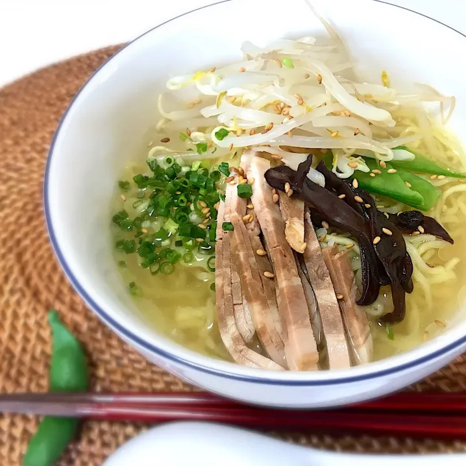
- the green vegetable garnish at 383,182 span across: 11 mm.
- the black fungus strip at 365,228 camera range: 260 mm.
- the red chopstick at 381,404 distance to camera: 259 mm.
